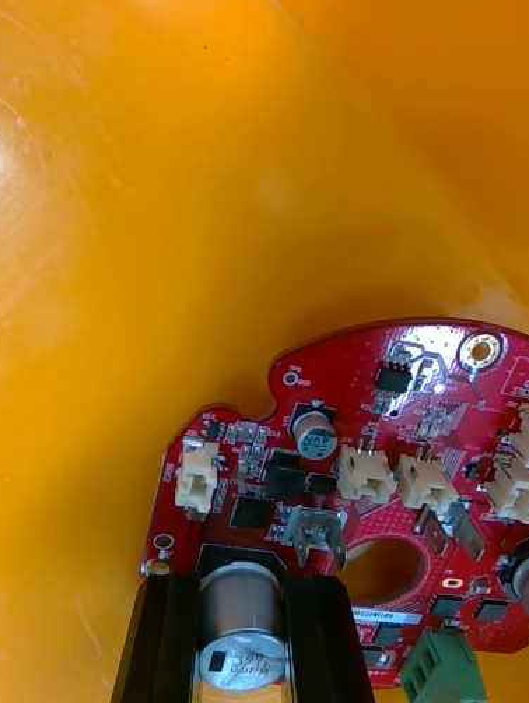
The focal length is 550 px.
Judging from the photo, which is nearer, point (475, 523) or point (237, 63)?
point (237, 63)

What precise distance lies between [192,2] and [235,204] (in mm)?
32

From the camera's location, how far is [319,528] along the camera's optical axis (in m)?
0.099

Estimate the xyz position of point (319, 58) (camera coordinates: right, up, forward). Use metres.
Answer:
(0.009, 0.048, 0.089)

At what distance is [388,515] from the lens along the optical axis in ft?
0.336

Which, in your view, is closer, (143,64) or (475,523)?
(143,64)

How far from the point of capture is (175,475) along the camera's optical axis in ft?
0.306

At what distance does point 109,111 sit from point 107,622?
0.098 m

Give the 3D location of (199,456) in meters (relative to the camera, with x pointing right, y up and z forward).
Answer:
(-0.011, -0.017, 0.091)

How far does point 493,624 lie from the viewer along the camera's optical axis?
0.122m

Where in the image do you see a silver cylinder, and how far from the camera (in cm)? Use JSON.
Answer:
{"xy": [241, 628], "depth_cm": 8.8}

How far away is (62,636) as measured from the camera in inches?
4.39

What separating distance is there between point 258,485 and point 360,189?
5.5cm

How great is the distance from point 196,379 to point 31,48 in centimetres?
6.0

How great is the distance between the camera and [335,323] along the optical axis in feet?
0.343

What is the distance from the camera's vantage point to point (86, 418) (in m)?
0.099

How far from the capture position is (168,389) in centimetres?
10.1
